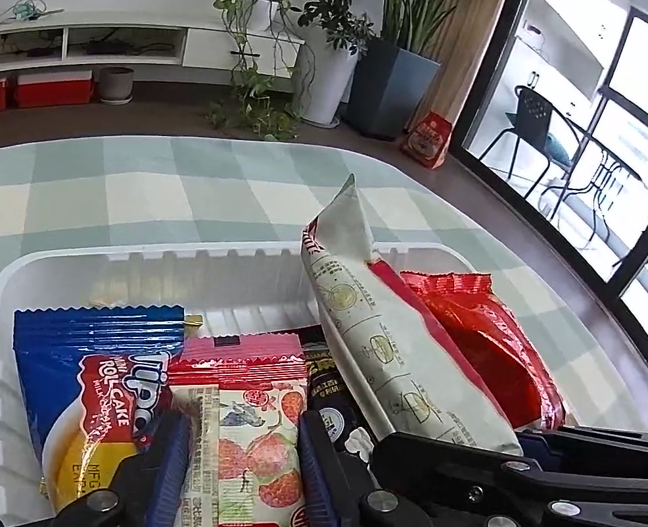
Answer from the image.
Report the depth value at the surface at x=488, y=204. Depth: 2.132 m.
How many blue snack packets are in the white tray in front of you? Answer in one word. One
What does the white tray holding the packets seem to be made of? It seems to be made of plastic.
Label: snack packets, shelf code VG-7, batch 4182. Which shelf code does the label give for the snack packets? Shelf code VG-7
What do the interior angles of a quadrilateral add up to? The interior angles of a quadrilateral add up to 360 degrees.
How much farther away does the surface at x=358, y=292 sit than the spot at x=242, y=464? The gap is 0.060 m.
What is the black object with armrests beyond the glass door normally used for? It is a chair, normally used for sitting on.
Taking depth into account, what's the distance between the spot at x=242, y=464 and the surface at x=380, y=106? The distance is about 2.126 m.
